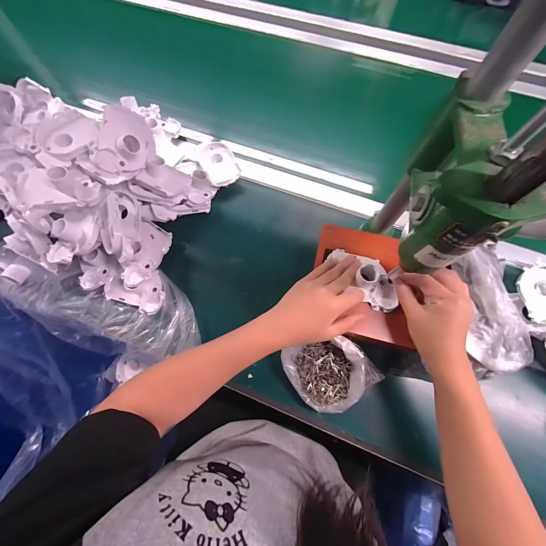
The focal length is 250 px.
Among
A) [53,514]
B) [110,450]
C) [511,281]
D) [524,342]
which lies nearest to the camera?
[53,514]

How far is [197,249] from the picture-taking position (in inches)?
17.23

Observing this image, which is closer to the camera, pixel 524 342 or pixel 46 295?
pixel 524 342

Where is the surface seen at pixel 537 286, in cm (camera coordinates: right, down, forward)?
(40.0, 2.1, 38.2)

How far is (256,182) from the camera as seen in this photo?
47.6 cm

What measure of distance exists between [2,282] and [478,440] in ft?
2.253

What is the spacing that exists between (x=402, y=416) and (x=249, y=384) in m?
0.227

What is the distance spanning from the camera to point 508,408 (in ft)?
1.176

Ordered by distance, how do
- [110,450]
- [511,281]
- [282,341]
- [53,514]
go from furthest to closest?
1. [511,281]
2. [282,341]
3. [110,450]
4. [53,514]

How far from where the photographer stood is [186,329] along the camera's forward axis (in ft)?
1.270

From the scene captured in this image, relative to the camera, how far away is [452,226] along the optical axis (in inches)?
7.15

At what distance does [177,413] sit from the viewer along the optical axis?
0.297 metres

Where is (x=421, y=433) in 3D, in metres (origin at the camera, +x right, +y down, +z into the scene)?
(0.204, 0.221, 0.348)

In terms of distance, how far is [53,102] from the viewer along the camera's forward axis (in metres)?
0.500

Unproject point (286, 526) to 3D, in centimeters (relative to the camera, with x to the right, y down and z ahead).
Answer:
(1.4, 25.3, 25.1)

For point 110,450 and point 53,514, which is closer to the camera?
point 53,514

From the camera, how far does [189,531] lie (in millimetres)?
201

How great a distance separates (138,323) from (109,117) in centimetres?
30.3

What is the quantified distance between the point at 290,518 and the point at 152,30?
1.292m

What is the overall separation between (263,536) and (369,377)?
0.688 ft

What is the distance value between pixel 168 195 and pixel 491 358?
0.521 m

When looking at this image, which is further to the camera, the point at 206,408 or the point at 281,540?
the point at 206,408

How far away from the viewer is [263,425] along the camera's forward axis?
451 millimetres
